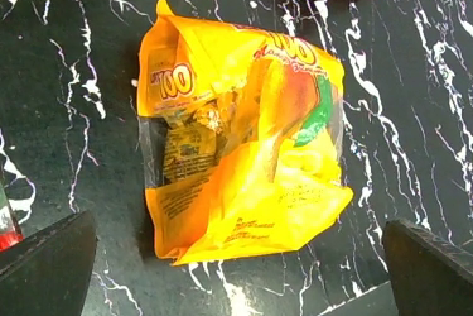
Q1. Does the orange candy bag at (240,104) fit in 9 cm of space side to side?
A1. nope

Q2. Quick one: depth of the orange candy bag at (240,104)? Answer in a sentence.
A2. I'd estimate 29.4 cm.

